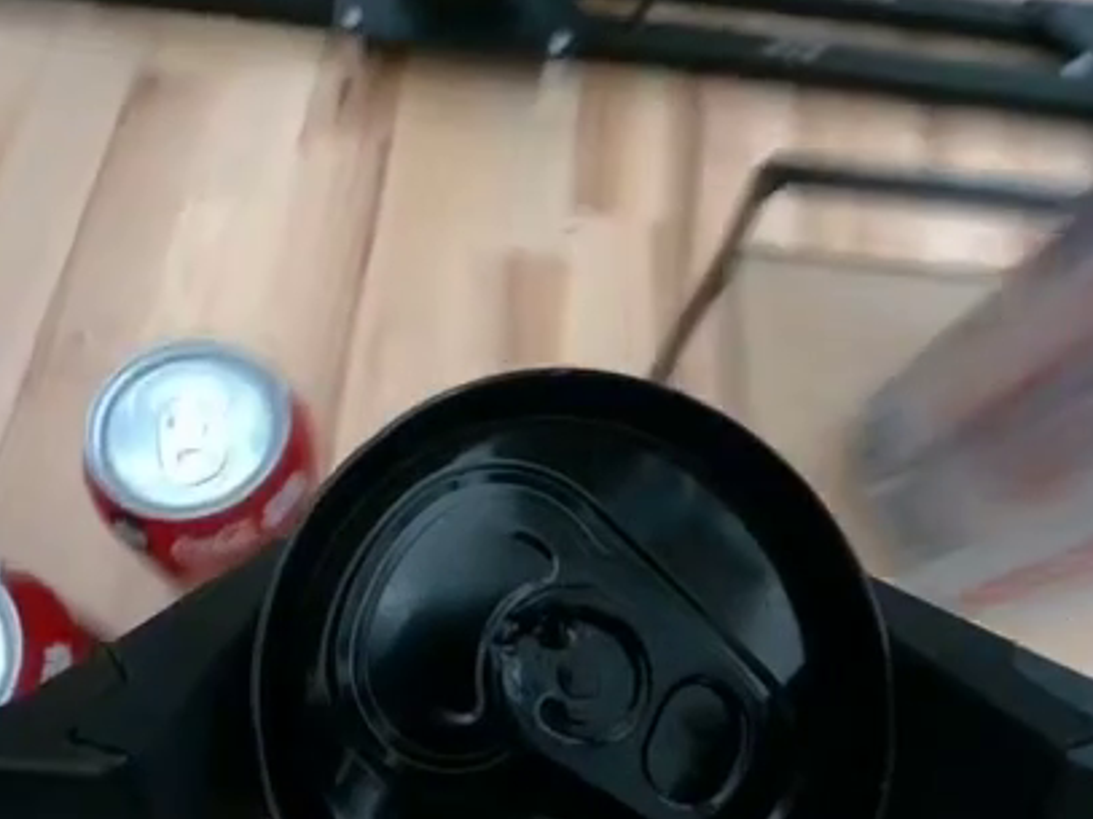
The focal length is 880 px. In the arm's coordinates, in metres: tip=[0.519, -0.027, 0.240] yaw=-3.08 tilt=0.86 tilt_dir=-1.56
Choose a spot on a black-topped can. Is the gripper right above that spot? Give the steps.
Black-topped can: at (576, 637)
Where the gripper would land: (541, 567)
Error right in the picture ≈ -0.001 m
Error up in the picture ≈ -0.016 m
Picture right, in the arm's axes = (cos(yaw), sin(yaw)) = (cos(-3.08), sin(-3.08)) = (-0.998, -0.062)
Picture up, in the arm's axes = (-sin(yaw), cos(yaw)) = (0.062, -0.998)
Move = error right · picture right + error up · picture up = -0.001 · (-0.998, -0.062) + (-0.016) · (0.062, -0.998) = (0.000, 0.016) m
Goal = tip + move = (0.519, -0.027) + (0.000, 0.016) = (0.519, -0.011) m
Length of the move = √(0.000² + 0.016²) = 0.016 m
Lined up (within 0.02 m)? 0.016 < 0.02, so yes
